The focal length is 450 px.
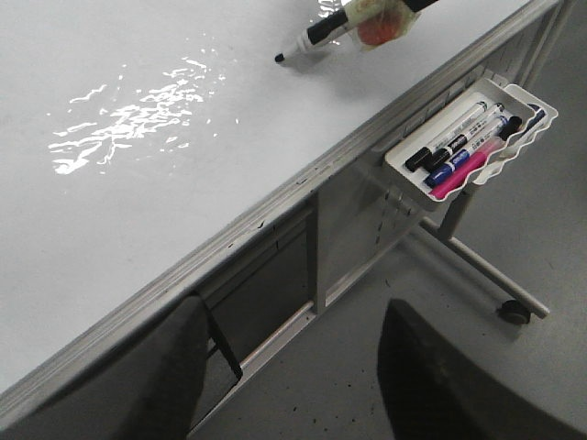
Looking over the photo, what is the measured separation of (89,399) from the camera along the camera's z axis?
0.227 ft

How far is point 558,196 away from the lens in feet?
4.42

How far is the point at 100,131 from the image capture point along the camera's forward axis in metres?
0.26

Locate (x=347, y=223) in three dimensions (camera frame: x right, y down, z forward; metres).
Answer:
(0.068, 0.027, 0.577)

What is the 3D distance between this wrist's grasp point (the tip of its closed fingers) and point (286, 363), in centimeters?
103.8

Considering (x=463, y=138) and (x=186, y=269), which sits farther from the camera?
(x=463, y=138)

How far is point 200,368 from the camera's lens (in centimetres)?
10.5

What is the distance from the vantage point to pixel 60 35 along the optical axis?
0.25 meters

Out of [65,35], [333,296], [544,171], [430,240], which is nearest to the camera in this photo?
[65,35]

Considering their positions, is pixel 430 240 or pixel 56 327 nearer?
pixel 56 327

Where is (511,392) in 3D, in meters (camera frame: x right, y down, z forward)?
(0.035, 0.031, 0.073)

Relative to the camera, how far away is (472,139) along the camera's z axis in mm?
548

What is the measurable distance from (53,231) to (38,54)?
0.314ft

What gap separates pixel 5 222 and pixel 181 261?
0.10 m

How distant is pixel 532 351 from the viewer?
1100 mm

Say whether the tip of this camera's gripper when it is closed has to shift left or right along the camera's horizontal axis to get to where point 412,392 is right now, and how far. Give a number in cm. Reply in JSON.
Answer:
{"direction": "right", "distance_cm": 2.4}

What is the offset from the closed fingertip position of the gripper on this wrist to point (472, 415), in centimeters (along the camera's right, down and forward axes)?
(2.6, -0.2, -5.0)

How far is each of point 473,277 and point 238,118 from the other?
42.12 inches

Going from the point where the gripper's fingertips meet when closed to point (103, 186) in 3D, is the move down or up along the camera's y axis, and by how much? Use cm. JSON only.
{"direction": "up", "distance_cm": 4.2}

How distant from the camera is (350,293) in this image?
1.19 meters

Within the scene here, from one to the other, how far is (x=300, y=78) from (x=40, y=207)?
0.613 ft

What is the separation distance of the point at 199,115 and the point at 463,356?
24.2 centimetres

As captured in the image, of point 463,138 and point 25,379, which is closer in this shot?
point 25,379

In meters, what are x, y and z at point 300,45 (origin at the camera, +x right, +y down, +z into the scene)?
(0.004, -0.111, 0.322)

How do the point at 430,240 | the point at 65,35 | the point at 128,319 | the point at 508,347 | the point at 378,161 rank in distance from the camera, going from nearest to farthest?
the point at 65,35
the point at 128,319
the point at 378,161
the point at 508,347
the point at 430,240

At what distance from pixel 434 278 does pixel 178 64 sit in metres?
1.07

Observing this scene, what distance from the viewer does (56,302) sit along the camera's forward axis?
10.24 inches
